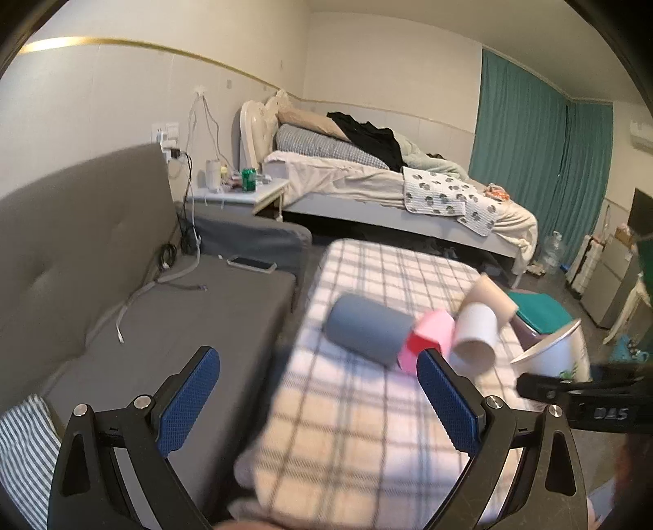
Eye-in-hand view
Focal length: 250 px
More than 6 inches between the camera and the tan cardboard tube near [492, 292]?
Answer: yes
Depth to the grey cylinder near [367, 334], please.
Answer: about 11.1 inches
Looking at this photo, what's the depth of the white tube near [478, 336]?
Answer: about 10.3 inches
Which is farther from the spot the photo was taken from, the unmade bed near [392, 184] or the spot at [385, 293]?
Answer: the unmade bed near [392, 184]
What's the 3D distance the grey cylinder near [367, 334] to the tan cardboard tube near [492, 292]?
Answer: about 9.5 inches
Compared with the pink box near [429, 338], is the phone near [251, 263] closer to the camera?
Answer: no
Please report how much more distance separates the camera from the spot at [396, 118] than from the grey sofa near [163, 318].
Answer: about 67.7 inches
